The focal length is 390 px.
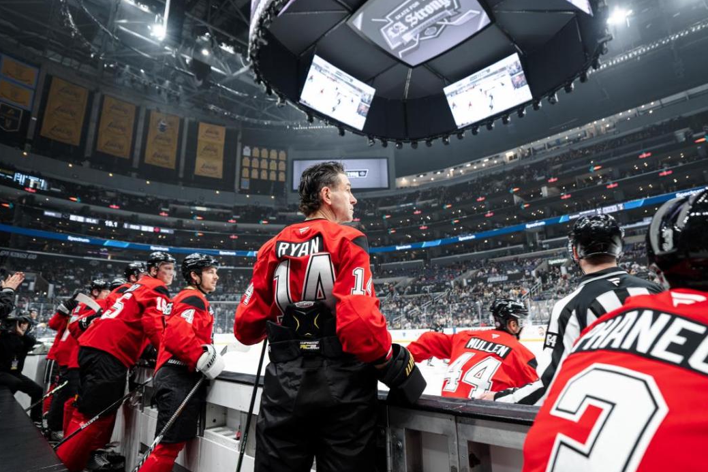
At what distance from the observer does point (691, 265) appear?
2.30 ft

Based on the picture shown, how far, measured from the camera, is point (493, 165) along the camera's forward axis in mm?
33952

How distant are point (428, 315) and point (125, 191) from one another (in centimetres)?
2721

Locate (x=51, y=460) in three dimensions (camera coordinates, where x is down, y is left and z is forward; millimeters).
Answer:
(1165, 1571, 2135)

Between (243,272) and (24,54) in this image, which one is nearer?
(24,54)

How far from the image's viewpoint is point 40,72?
80.8 ft

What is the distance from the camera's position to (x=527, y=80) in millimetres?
5295

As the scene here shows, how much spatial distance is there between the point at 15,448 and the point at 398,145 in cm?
535

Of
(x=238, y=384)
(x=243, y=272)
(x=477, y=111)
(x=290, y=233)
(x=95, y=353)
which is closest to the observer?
(x=290, y=233)

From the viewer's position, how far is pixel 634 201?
23504mm

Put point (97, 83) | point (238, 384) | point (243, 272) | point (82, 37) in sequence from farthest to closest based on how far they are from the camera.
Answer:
point (243, 272), point (97, 83), point (82, 37), point (238, 384)

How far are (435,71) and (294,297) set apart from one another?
505 cm

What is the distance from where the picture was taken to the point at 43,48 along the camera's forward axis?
24.5 metres

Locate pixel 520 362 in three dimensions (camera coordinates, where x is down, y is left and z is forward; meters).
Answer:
(0.85, -1.13, 2.62)

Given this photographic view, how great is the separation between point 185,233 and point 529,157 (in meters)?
29.2

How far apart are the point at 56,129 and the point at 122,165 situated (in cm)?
468

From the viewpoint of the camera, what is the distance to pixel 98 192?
29818mm

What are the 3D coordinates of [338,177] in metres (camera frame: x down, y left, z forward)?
(-0.28, 0.07, 1.82)

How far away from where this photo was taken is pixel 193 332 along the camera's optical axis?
2.64 metres

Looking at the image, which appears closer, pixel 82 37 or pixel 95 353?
pixel 95 353

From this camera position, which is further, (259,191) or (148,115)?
(259,191)

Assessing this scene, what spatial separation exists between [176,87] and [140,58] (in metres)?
2.96

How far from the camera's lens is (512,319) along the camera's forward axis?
3.09m
